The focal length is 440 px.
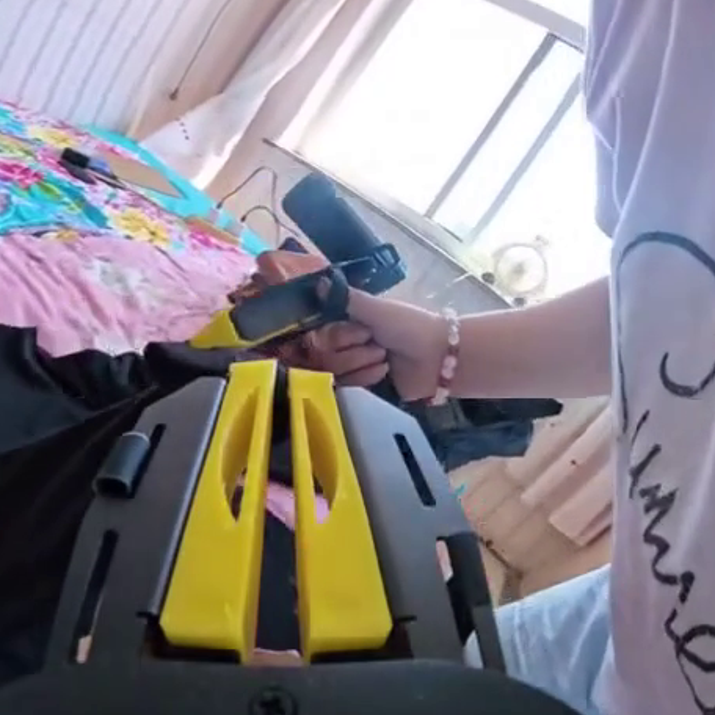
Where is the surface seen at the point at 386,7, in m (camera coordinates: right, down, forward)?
(0.232, -1.980, 2.060)

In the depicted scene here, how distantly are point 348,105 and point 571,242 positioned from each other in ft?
4.595

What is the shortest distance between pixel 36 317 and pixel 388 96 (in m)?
2.257

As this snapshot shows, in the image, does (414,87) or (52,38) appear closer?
(52,38)

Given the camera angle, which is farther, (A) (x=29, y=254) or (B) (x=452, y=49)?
(B) (x=452, y=49)

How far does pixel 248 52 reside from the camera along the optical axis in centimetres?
210.4

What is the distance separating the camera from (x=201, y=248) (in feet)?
4.130

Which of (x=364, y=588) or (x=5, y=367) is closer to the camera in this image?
(x=364, y=588)

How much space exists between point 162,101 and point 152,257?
155.1 cm

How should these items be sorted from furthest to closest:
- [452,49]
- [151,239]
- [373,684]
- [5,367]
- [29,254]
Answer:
[452,49] → [151,239] → [29,254] → [5,367] → [373,684]

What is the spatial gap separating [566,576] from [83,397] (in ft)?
6.849

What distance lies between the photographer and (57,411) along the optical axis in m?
0.440

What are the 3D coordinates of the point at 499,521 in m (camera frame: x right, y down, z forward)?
(0.730, 0.812, 2.093)

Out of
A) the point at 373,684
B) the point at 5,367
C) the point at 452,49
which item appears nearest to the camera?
the point at 373,684

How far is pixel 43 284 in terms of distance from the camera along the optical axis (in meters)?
0.599

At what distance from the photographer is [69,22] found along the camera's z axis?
4.095 feet

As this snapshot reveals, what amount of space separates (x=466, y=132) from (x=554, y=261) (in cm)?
79.3

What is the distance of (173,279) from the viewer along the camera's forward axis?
929 millimetres

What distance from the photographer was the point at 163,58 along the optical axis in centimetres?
175.4

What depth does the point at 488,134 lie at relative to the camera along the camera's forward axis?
6.751 ft

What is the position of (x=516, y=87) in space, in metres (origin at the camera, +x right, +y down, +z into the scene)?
(0.848, -1.360, 1.954)

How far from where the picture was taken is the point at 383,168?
229.0cm

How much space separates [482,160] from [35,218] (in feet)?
6.620
